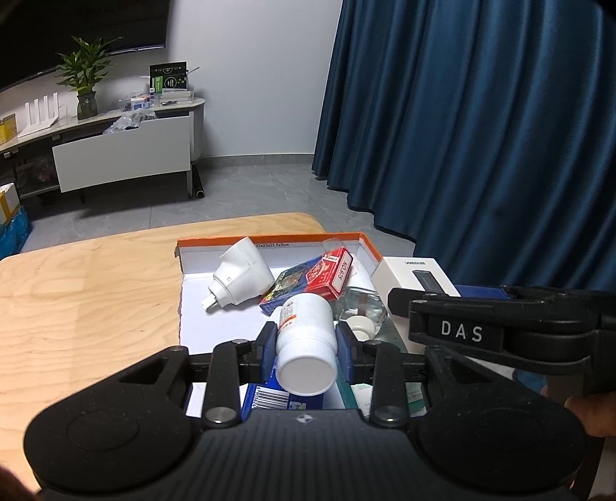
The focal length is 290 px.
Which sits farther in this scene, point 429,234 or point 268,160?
point 268,160

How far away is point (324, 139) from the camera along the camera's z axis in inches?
58.07

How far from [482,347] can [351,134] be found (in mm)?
1406

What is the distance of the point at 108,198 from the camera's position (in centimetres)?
115.9

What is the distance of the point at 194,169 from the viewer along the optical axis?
1.443 m

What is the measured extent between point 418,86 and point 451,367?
1.112m

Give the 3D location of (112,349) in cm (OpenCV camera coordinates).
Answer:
(-19.1, 8.3, 22.6)

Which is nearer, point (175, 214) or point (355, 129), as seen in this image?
point (175, 214)

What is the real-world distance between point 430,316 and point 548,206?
825mm

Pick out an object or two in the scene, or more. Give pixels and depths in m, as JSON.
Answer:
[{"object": "red card pack", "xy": [332, 273], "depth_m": 0.251}, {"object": "orange-rimmed box", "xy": [269, 239], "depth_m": 0.328}]

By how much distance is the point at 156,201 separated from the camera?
3.927 feet

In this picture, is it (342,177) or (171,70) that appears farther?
(342,177)

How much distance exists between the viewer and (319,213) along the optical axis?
130.7cm

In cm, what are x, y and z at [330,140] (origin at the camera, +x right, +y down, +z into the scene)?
(12.5, -68.0, 146.6)

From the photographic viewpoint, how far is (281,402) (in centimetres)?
19.0

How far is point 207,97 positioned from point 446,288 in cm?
154.5

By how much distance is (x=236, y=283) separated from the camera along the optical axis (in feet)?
0.899

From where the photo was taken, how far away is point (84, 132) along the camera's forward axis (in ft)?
2.739
